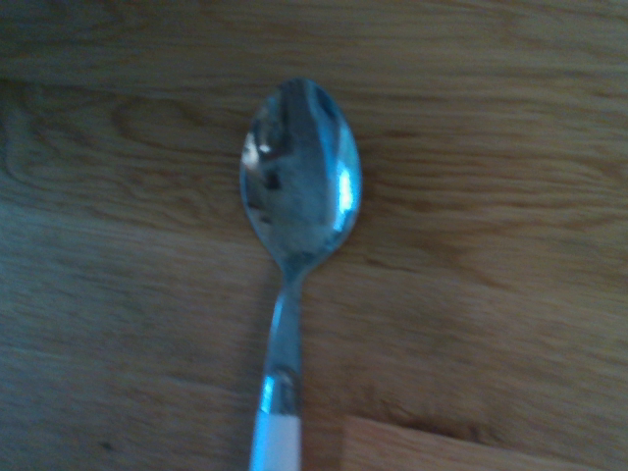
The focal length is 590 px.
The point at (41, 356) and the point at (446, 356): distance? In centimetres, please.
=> 14.7 centimetres
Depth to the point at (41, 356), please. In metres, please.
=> 0.221 metres
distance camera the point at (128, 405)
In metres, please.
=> 0.213 metres
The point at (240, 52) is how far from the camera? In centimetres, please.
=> 24.0 centimetres
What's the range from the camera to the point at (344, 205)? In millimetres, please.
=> 205 millimetres
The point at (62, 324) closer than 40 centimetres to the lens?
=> yes
